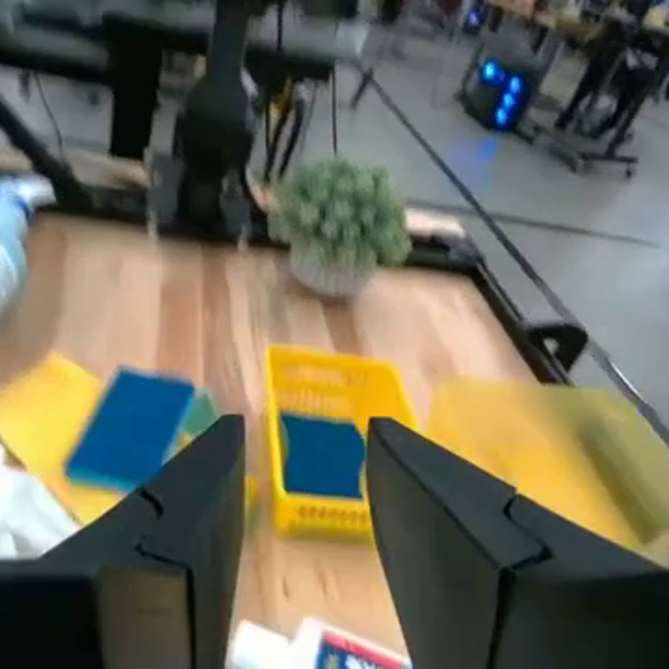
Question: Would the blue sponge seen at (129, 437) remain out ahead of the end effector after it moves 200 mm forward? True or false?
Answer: true

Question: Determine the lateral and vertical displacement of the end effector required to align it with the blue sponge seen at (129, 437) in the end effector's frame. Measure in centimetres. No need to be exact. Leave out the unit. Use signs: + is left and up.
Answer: +10, -16

